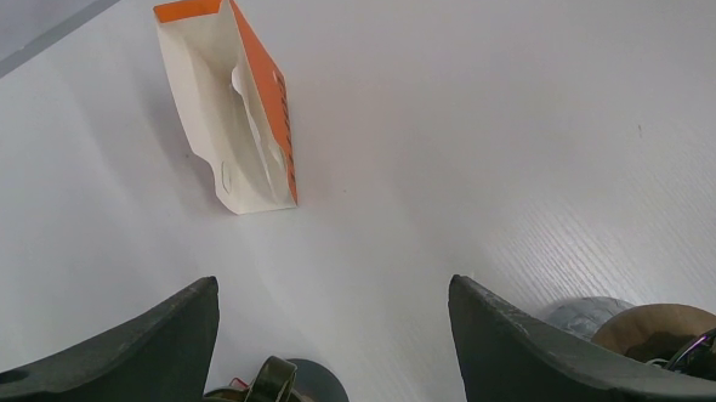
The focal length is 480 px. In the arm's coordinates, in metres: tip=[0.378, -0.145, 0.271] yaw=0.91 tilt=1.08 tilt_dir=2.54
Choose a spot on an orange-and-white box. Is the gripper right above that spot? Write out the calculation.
Orange-and-white box: pixel (226, 102)
Spot straight below the gripper: (371, 309)
Gap right in the picture ~ -0.120 m
Gap up in the picture ~ 0.174 m
Picture right, in the arm's axes = (cos(yaw), sin(yaw)) = (cos(0.91), sin(0.91)) = (0.614, 0.790)
Picture up, in the arm's axes = (-sin(yaw), cos(yaw)) = (-0.790, 0.614)
Move = gap right * picture right + gap up * picture up = -0.120 * (0.614, 0.790) + 0.174 * (-0.790, 0.614) = (-0.211, 0.012) m
Target = tip + move = (0.378, -0.145) + (-0.211, 0.012) = (0.167, -0.133) m
Distance to move = sqrt((-0.211)**2 + 0.012**2) = 0.211 m
Lined up (within 0.02 m)? 0.211 >= 0.02, so no
